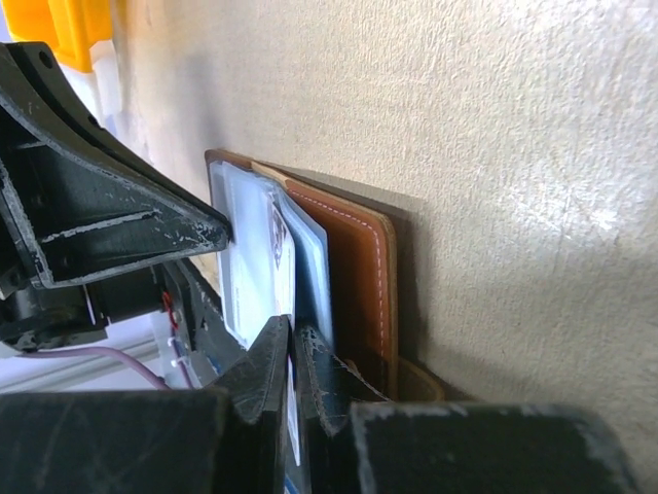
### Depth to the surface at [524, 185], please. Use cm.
Approximately 8.2 cm

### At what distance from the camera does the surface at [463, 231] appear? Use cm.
Approximately 9.7 cm

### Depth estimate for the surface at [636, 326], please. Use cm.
Approximately 7.1 cm

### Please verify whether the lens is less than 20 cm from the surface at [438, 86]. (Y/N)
Y

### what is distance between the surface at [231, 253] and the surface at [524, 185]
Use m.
Approximately 0.160 m

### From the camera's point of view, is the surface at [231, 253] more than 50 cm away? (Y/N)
N

